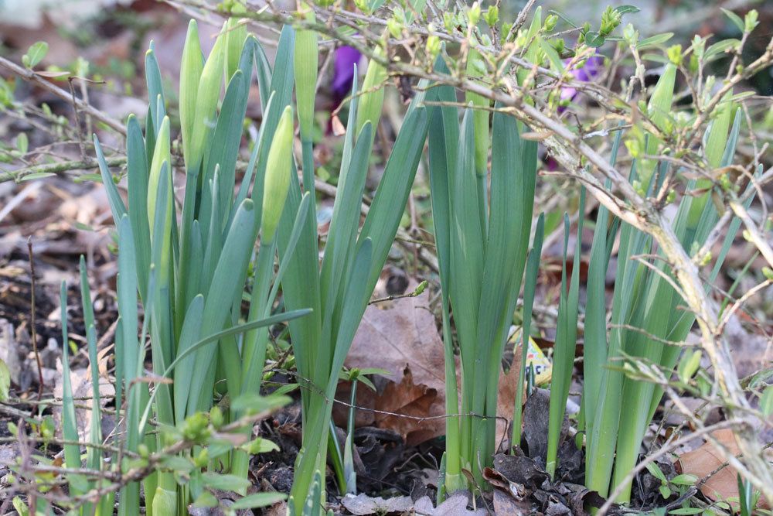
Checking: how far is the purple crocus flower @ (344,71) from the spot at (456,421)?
approx. 0.380 m
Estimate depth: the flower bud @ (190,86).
approx. 0.496 m
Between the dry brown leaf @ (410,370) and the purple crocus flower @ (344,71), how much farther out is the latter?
approx. 0.214 m
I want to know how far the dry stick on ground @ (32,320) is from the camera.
approx. 0.569 m
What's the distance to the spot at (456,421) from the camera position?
approx. 0.530 m
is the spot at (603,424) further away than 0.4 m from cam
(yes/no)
yes
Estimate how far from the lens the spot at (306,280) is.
approx. 0.495 m
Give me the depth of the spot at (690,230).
approx. 0.508 m
